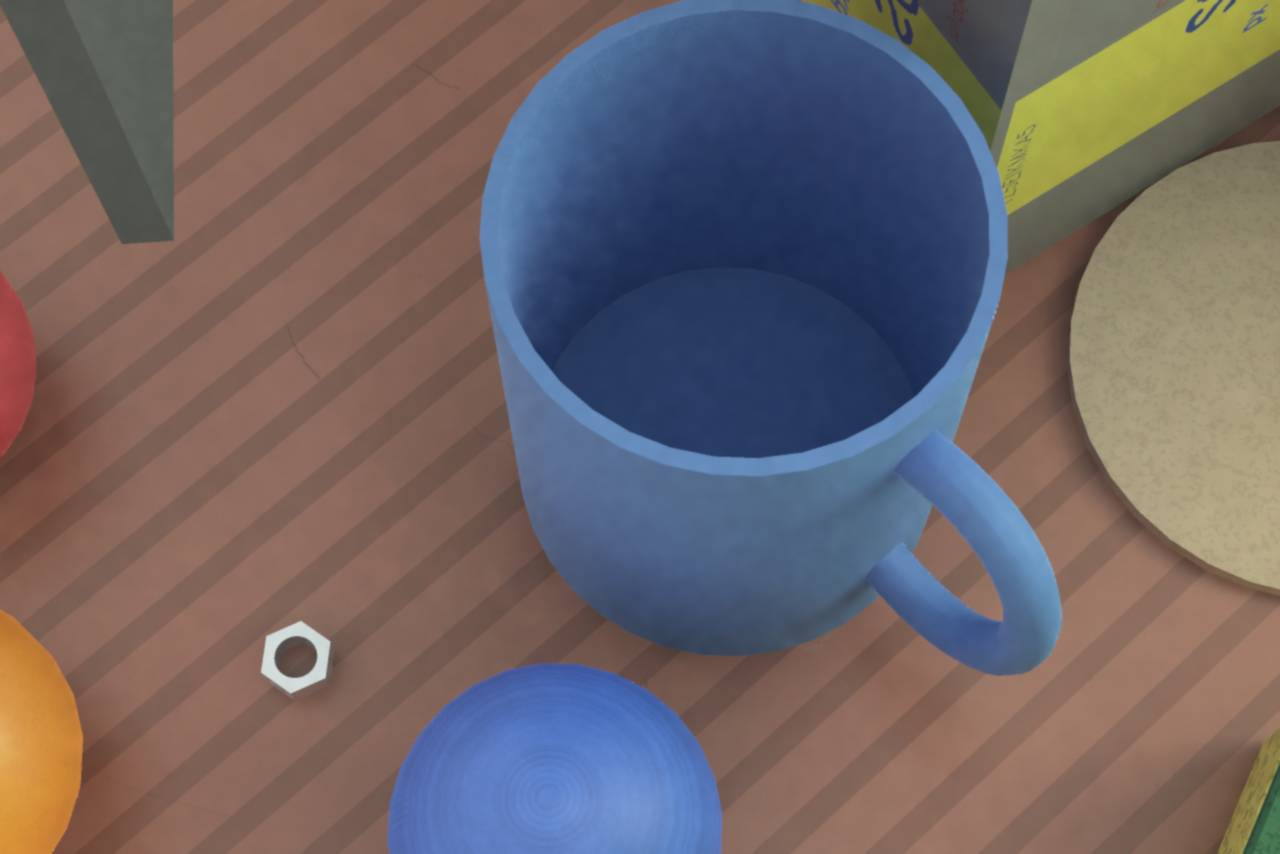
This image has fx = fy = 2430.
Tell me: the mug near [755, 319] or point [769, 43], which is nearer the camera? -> point [769, 43]
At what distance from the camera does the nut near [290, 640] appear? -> 48.5 cm
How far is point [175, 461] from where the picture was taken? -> 50.3 cm
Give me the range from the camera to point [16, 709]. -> 43.5 cm
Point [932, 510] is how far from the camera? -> 49.7 cm
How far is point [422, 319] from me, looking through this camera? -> 51.3 cm
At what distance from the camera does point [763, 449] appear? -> 49.8 cm
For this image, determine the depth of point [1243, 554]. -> 48.9 cm
